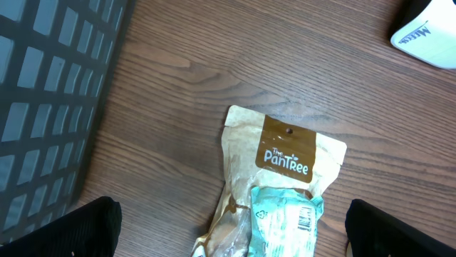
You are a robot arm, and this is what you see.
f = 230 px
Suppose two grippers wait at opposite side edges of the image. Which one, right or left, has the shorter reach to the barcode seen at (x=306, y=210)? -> right
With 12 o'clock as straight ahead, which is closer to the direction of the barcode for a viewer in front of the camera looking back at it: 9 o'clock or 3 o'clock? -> 9 o'clock
